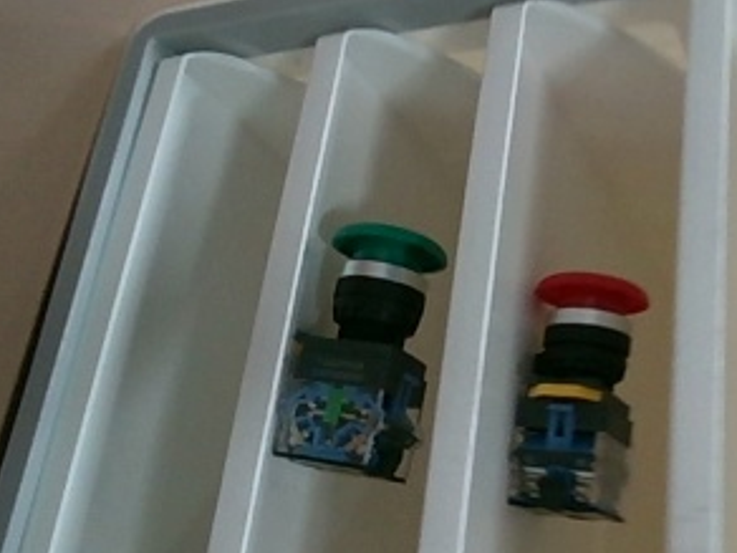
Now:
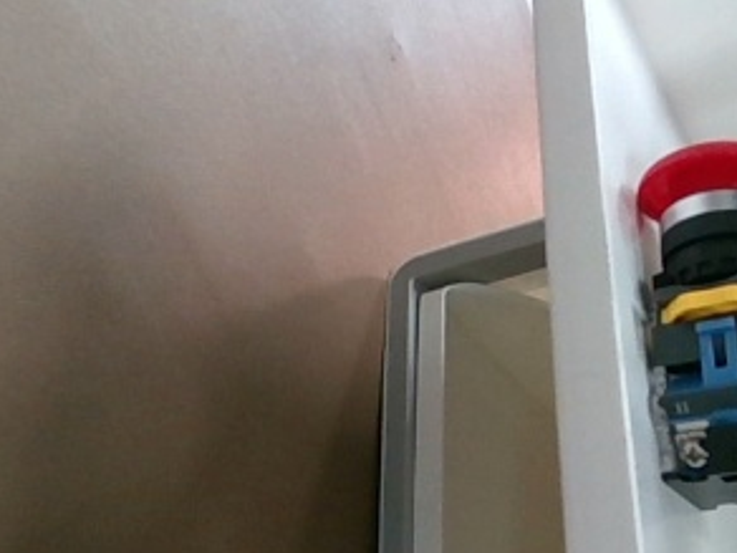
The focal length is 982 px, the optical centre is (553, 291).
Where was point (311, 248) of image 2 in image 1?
out of view
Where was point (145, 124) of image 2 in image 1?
out of view
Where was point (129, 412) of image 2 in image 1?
out of view
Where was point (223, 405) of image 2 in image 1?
out of view
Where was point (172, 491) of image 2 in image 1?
out of view
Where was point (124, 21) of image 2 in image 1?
out of view
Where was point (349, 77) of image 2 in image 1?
out of view
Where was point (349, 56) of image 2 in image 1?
out of view
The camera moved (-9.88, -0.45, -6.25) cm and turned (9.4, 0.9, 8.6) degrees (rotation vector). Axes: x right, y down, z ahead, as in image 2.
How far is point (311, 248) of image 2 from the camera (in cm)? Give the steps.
In image 1: out of view, so can't triangulate
Depth by eye ≈ 37.3 cm
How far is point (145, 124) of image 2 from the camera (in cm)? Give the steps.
In image 1: out of view, so can't triangulate
Depth by eye ≈ 29.7 cm
